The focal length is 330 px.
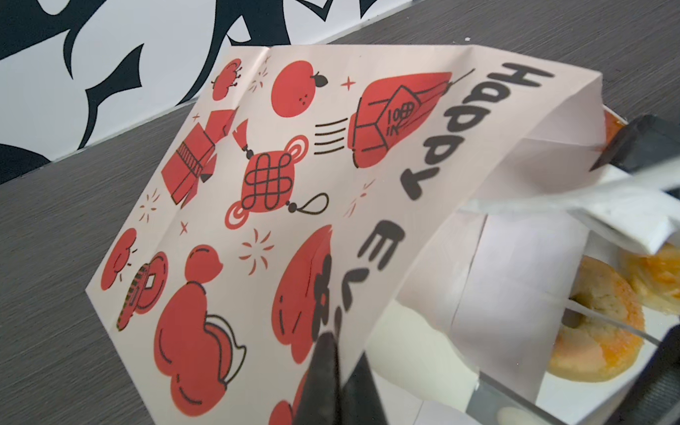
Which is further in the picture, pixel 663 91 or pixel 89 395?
pixel 663 91

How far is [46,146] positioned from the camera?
0.447 metres

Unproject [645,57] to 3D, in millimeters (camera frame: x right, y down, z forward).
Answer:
(386, -183, 401)

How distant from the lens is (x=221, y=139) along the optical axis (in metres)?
0.211

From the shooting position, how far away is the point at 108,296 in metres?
0.214

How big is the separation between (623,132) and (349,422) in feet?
0.463

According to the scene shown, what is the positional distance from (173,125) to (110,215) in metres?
0.129

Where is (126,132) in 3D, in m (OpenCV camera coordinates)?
(-0.291, -0.103, 0.440)

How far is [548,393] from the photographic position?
28.4 cm

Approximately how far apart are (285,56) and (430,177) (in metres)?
0.149

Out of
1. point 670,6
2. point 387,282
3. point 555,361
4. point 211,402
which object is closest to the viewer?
point 387,282

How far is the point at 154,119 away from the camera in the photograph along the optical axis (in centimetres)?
48.1

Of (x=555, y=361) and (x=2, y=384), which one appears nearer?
(x=555, y=361)

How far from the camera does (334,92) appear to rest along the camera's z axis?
0.172 metres

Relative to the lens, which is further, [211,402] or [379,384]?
[379,384]

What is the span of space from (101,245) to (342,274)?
0.393m

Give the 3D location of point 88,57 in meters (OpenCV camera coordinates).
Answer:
(-0.310, -0.177, 0.383)

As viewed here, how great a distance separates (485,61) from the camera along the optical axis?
116 mm

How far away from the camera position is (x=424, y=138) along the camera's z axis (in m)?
0.110

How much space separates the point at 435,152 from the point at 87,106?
0.507 meters

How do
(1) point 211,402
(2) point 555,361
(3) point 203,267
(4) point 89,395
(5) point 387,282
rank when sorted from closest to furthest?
(5) point 387,282
(1) point 211,402
(3) point 203,267
(2) point 555,361
(4) point 89,395

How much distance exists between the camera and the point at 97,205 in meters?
0.401

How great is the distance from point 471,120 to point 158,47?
1.481ft
